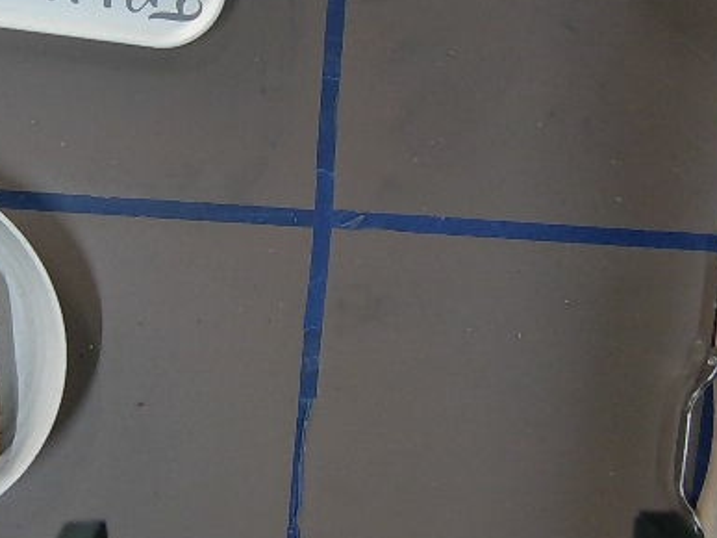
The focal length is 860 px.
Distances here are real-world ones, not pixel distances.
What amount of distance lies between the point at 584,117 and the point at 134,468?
31.7 centimetres

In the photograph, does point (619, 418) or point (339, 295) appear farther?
point (619, 418)

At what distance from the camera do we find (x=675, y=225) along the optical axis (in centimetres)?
50.2

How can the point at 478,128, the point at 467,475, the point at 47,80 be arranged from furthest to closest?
the point at 467,475
the point at 478,128
the point at 47,80

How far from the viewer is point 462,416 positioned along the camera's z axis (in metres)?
0.502

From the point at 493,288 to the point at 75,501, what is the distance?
26.2cm

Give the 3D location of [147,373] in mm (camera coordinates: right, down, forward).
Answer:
(-116, 58, 472)

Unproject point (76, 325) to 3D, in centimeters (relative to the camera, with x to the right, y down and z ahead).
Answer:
(-15.3, 3.1, 46.2)

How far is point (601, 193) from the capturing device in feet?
1.618

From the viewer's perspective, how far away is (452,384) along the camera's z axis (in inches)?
19.61

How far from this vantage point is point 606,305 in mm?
504

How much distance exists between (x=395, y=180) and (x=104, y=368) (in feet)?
0.623

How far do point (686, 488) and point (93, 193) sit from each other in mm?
382

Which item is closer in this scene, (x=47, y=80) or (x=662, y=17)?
(x=47, y=80)

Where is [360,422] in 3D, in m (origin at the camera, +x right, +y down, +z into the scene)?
(0.001, 0.086, 0.494)

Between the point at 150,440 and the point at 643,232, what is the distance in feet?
0.988

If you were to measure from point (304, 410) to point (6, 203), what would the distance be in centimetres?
19.8

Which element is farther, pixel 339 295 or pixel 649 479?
pixel 649 479

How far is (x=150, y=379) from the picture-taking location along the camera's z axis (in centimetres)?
47.3

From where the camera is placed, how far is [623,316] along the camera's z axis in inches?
19.95

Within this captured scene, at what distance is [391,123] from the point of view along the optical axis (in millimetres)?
470

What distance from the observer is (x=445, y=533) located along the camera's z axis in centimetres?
51.2

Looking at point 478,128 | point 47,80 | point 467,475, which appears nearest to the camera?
point 47,80
